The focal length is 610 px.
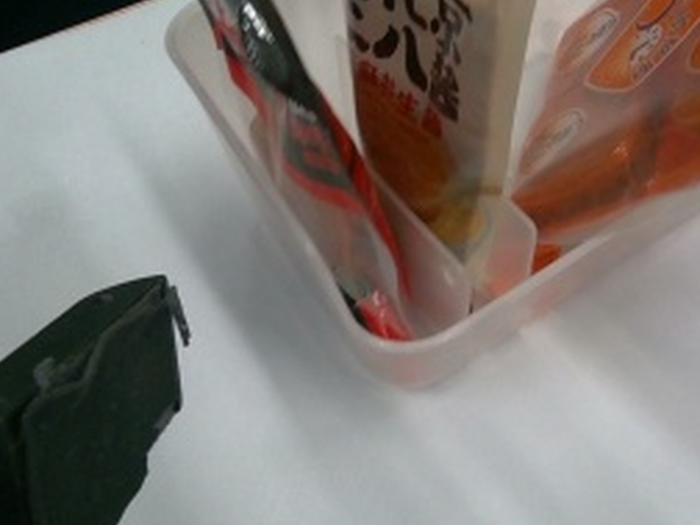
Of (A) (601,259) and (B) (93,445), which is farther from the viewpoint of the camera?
(A) (601,259)

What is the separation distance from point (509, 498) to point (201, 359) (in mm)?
126

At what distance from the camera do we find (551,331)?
22.9 cm

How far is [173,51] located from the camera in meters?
0.213

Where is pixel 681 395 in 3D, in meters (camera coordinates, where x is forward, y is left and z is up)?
(0.209, -0.120, -0.048)

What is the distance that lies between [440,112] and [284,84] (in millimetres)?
50

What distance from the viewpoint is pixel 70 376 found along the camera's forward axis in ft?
0.224

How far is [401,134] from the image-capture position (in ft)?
0.601

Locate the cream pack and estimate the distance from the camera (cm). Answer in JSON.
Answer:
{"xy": [437, 45], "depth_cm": 15.6}

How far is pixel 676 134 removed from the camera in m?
0.178

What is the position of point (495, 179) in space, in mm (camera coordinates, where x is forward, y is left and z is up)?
(164, -41, 23)

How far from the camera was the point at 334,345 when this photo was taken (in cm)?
23.8

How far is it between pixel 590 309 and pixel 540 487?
0.074 metres

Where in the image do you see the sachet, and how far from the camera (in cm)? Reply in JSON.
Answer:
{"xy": [284, 112], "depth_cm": 14.4}

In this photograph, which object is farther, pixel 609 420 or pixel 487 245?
pixel 609 420

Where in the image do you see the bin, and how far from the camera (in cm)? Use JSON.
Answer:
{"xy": [423, 343], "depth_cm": 17.9}

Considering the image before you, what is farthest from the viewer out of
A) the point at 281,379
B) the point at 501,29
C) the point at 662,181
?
the point at 281,379

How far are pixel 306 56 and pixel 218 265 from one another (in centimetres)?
9.6

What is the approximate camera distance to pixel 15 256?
0.283m

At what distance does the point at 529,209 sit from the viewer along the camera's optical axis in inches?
9.06
